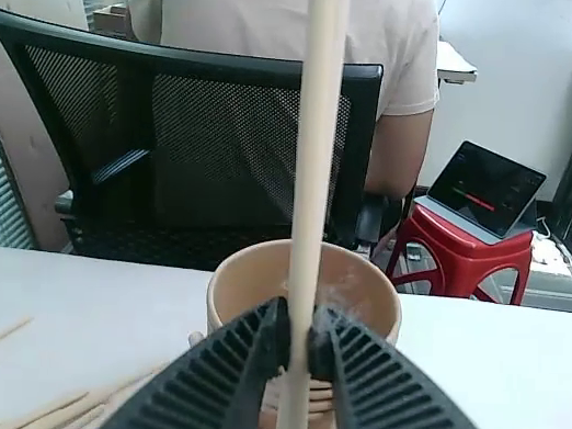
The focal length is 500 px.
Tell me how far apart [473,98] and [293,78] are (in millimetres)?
1483

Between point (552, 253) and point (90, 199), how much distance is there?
179.4cm

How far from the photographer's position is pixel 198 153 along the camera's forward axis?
65.0cm

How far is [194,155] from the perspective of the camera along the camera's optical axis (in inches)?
25.67

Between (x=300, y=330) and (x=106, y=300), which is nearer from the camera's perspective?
(x=300, y=330)

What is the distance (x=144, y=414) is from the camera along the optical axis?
91 mm

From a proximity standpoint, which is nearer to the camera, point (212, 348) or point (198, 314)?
point (212, 348)

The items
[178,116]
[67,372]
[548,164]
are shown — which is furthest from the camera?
[548,164]

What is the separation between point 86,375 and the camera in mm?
398

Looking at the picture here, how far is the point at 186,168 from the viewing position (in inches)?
26.30

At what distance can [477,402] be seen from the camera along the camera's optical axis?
0.39m

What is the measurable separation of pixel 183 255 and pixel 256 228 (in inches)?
4.87

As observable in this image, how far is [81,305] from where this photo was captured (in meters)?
0.46

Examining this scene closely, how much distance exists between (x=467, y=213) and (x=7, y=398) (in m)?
1.08

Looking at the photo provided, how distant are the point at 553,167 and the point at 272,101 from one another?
172.6cm

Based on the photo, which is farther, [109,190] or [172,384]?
[109,190]

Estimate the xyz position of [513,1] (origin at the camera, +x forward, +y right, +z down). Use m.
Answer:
(1.638, 0.749, -0.700)

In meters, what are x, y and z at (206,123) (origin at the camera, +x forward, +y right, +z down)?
(0.617, -0.097, -0.111)

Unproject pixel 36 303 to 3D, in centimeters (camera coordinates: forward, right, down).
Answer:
(46.1, -22.6, 8.1)

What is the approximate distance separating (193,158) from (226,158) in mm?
44

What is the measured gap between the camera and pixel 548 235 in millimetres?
2029

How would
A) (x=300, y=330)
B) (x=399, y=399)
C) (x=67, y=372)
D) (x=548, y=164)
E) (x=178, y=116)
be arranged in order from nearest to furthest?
(x=399, y=399) → (x=300, y=330) → (x=67, y=372) → (x=178, y=116) → (x=548, y=164)

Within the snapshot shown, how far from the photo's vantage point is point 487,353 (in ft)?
1.41
